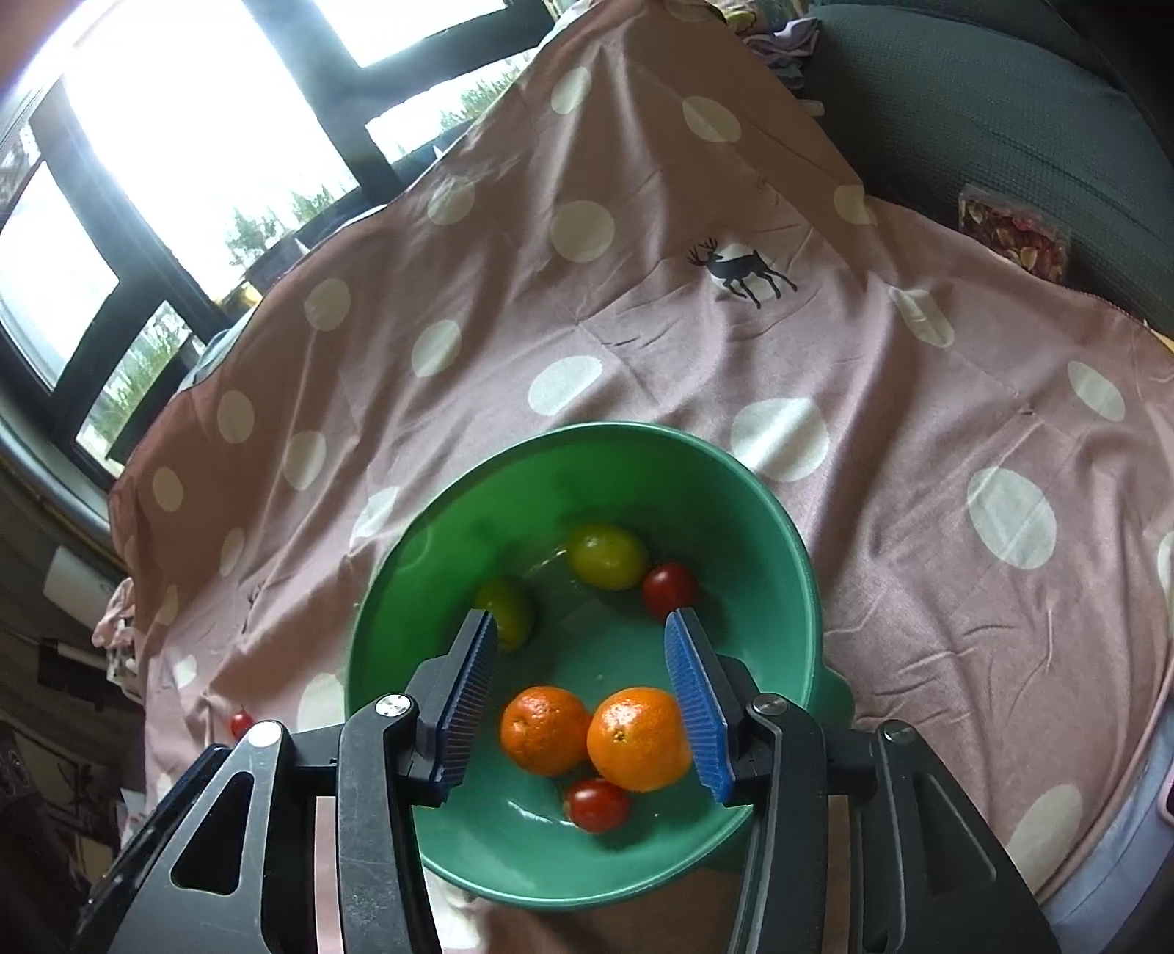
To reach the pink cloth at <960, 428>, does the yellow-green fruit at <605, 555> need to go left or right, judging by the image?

Right.

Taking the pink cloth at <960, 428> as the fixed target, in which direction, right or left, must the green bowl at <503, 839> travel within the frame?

Right.

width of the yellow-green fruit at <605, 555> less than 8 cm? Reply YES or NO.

YES.

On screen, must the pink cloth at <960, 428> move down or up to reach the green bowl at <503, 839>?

Down.

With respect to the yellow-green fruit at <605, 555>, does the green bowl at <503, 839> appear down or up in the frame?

Down.

